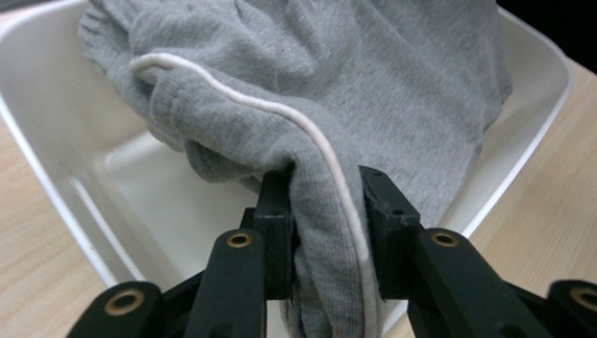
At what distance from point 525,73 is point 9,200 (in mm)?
350

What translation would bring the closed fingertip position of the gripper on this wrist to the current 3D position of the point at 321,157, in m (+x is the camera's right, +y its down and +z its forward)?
(-0.003, -0.011, -0.031)

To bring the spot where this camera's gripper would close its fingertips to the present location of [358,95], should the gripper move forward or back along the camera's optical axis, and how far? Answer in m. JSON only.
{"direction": "forward", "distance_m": 0.066}

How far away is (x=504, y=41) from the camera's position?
214mm

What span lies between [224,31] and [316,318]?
10.5 centimetres

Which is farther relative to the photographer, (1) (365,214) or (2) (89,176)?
(2) (89,176)

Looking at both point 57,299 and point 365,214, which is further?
point 57,299

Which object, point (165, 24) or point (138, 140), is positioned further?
point (138, 140)

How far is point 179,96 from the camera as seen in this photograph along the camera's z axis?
0.092m

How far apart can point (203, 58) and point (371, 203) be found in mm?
74

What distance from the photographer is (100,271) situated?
0.093 meters

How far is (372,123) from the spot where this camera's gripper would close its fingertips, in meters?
0.078

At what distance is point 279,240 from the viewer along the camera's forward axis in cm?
7.7

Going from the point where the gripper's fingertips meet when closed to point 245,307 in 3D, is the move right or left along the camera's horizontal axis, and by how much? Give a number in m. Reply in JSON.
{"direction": "left", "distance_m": 0.018}

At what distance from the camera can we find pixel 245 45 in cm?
12.0

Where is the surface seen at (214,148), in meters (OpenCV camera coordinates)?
(-0.026, -0.006, 0.094)

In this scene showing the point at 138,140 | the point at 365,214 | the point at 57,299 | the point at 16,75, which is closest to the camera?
the point at 365,214

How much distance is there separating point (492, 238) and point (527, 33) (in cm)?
14.8

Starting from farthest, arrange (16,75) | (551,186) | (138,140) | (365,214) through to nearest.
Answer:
(551,186)
(138,140)
(16,75)
(365,214)

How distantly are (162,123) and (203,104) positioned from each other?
0.058ft

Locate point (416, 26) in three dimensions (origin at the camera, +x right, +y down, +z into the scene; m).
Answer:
(0.074, -0.090, 0.191)

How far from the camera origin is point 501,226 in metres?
0.239

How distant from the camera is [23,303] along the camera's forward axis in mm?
164

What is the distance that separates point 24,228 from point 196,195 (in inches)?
3.94

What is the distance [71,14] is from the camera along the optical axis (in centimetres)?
15.3

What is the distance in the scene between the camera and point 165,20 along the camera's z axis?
4.21 inches

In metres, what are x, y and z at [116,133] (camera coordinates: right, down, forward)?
(-0.127, -0.025, 0.212)
